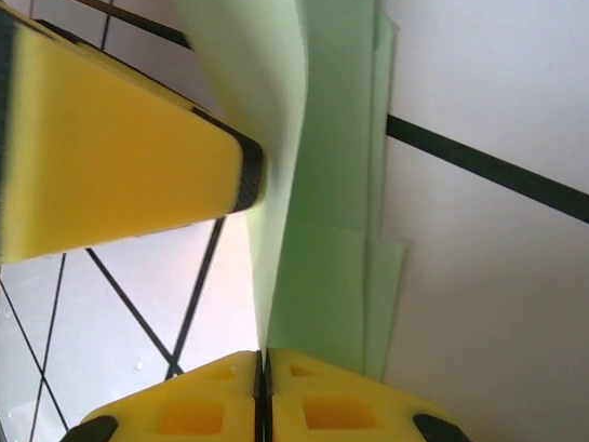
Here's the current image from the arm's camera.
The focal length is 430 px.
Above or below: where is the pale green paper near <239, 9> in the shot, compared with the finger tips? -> above
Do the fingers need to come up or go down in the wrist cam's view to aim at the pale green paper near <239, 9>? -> up
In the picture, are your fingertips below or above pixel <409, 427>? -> above
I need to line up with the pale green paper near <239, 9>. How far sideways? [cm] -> left: 0.7
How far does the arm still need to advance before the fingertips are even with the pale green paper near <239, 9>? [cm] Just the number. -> 6.2
